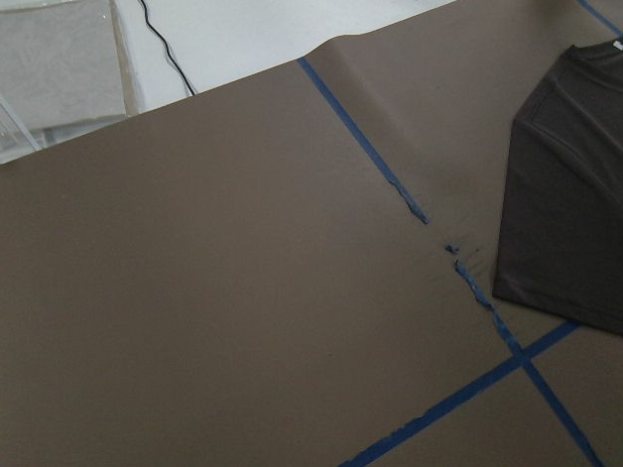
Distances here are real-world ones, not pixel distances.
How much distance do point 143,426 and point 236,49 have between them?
0.555 metres

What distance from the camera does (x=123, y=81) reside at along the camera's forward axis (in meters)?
0.647

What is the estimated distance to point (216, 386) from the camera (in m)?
0.372

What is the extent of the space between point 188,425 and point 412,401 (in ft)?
0.584

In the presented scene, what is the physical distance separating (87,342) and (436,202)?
344mm

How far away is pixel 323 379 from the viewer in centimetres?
37.9

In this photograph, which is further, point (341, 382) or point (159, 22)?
point (159, 22)

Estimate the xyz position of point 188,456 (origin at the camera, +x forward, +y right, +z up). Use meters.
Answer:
(0.347, -0.092, -0.169)

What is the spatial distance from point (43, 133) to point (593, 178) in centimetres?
65.8

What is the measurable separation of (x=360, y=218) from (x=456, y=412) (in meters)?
0.191

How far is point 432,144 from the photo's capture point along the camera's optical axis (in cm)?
49.9

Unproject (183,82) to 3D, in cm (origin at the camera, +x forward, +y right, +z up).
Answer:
(66.5, -18.5, 21.7)

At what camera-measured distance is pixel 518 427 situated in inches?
14.46

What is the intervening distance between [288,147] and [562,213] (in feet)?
0.944

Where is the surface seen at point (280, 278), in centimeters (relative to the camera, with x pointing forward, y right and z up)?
(41.9, -2.8, -4.1)

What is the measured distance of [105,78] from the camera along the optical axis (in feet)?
2.125

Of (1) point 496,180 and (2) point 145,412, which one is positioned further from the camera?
(1) point 496,180

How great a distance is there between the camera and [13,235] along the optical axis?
1.404ft

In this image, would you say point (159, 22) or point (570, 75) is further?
point (159, 22)

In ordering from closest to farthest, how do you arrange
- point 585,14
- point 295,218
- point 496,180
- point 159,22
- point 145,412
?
point 145,412 < point 295,218 < point 496,180 < point 585,14 < point 159,22

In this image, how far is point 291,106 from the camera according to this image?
516 millimetres

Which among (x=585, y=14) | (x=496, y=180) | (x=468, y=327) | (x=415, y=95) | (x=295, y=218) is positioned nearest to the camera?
(x=468, y=327)

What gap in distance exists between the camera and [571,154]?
49.9 cm
